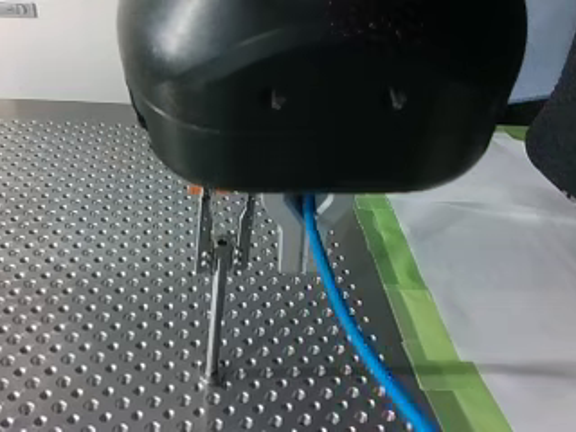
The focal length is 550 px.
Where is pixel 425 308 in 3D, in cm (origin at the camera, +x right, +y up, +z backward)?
(11.9, -8.0, -47.7)

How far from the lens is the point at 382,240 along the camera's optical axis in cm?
55.1

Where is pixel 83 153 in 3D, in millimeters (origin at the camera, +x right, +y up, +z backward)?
(-231, 70, -613)

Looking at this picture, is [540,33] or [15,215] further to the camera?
[540,33]

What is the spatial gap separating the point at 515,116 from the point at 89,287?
698mm

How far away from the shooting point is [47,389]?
357 millimetres

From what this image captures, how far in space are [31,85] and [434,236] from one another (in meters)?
0.922

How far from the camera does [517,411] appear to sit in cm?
40.1

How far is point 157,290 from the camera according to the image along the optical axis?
0.448 meters

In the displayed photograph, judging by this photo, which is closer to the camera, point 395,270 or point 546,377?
point 546,377

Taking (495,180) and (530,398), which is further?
(495,180)

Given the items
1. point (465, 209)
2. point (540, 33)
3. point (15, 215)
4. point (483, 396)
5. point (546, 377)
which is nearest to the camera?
point (483, 396)

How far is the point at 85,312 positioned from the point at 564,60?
818 mm

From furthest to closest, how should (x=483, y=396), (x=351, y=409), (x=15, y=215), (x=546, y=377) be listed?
1. (x=15, y=215)
2. (x=546, y=377)
3. (x=483, y=396)
4. (x=351, y=409)

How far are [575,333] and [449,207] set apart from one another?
196 millimetres

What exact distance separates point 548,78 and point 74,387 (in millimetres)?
806

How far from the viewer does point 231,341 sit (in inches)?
16.31

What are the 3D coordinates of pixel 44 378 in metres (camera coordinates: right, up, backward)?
(-0.166, -0.111, -0.363)

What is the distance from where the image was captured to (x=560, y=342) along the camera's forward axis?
47.3 cm

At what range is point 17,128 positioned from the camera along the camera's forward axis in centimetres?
63.9

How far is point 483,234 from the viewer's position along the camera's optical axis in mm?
601

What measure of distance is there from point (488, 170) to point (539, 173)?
8.4cm

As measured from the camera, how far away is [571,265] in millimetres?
586
